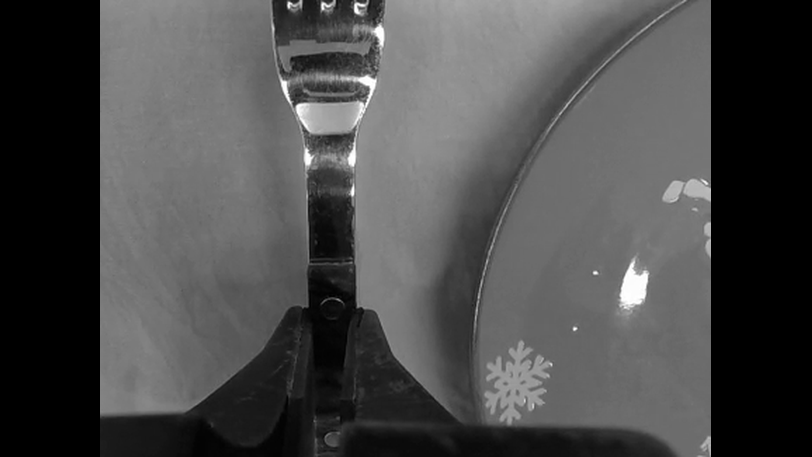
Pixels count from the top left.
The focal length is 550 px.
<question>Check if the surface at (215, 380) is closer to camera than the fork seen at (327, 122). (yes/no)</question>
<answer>No</answer>
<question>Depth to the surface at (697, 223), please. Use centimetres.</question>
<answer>16.9</answer>
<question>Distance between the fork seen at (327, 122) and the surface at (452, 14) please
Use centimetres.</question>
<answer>5.6</answer>
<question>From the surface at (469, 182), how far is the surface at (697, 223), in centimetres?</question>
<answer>6.9</answer>
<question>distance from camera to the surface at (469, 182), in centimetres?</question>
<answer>16.5</answer>
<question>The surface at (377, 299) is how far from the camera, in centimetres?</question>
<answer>16.9</answer>
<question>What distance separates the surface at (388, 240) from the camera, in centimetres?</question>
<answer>16.6</answer>
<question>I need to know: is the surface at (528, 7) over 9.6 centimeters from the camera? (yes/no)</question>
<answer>Yes</answer>
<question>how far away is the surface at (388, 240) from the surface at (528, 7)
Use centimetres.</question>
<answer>7.6</answer>
